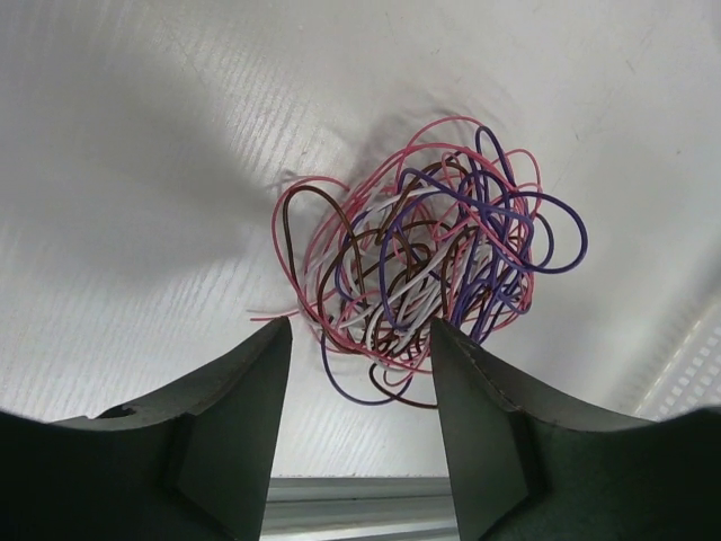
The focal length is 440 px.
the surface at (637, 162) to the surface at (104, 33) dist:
0.273 meters.
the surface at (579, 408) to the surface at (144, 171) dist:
0.142 meters.
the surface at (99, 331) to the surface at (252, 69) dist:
0.109 meters.
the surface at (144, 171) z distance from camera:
0.146 meters.
